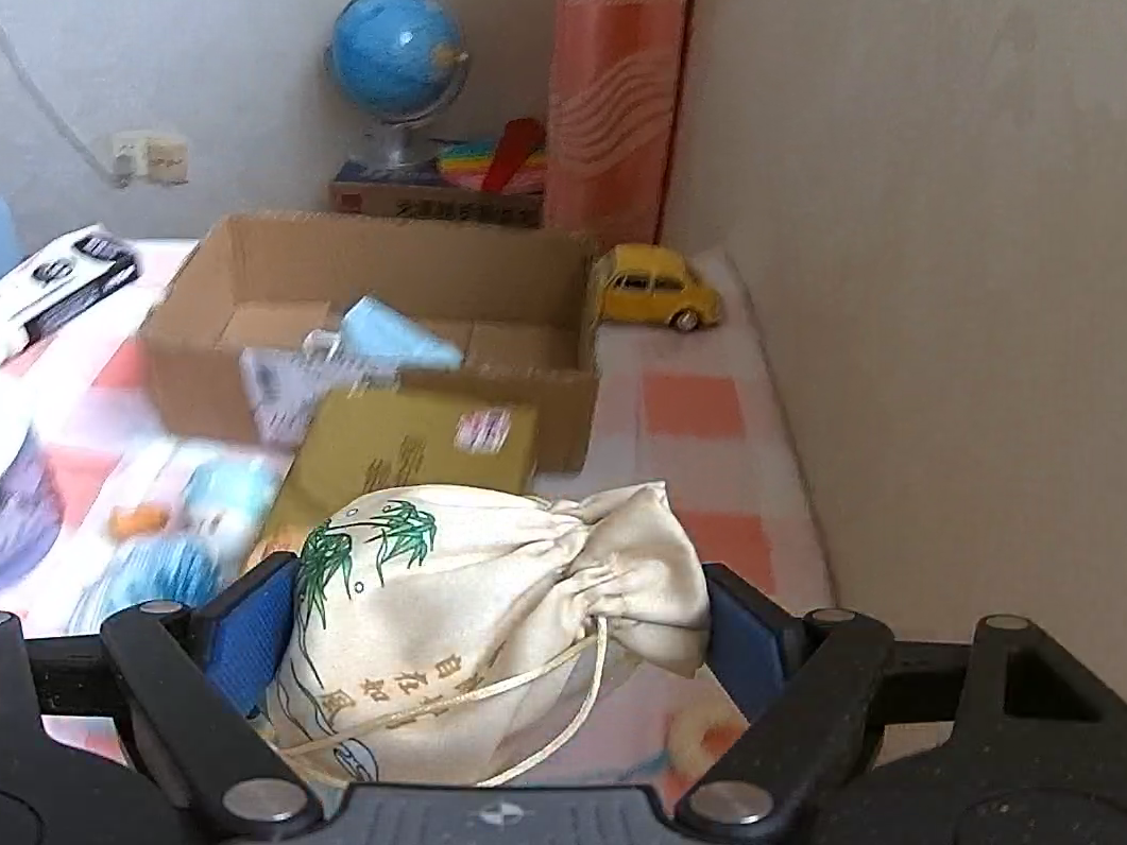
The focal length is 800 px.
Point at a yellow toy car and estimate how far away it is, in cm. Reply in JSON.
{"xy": [656, 288], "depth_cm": 50.0}
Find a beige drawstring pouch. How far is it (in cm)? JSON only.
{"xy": [465, 627], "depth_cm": 11.3}
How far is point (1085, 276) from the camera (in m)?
0.179
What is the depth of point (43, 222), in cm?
146.4
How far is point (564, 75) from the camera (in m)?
0.864
